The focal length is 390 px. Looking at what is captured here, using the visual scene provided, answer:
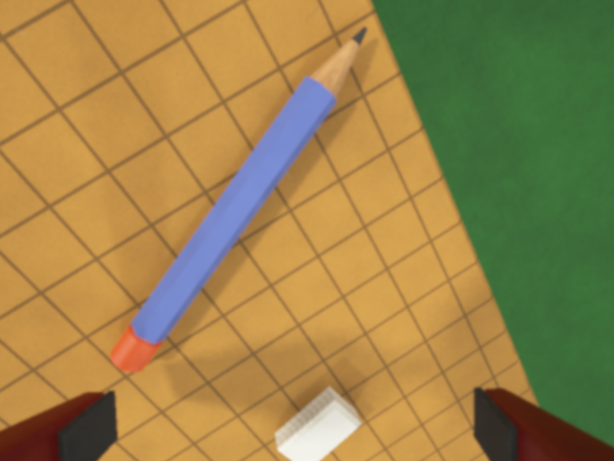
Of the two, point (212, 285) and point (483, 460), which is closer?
point (212, 285)

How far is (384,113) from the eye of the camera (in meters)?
0.120

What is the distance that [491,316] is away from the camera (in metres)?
0.151

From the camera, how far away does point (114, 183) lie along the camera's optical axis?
110 millimetres

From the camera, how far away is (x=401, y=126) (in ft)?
0.400

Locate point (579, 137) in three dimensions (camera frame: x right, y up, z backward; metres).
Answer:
(0.786, 0.268, -1.109)

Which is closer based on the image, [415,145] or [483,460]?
[415,145]

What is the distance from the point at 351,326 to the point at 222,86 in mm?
89

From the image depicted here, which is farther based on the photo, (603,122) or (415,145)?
(603,122)

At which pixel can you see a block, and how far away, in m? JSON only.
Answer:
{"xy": [317, 429], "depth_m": 0.136}

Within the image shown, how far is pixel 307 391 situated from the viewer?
143mm

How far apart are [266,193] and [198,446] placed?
0.097 meters

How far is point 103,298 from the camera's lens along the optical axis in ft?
0.387

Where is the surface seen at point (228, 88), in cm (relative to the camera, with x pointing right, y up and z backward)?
(-2.1, 3.9, -10.9)

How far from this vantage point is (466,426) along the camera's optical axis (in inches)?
6.54

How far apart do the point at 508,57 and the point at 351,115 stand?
3.587 feet

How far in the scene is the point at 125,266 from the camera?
11.7 cm

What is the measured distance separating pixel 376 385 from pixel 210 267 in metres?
0.082

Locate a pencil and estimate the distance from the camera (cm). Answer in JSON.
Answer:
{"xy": [235, 209], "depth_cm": 10.8}
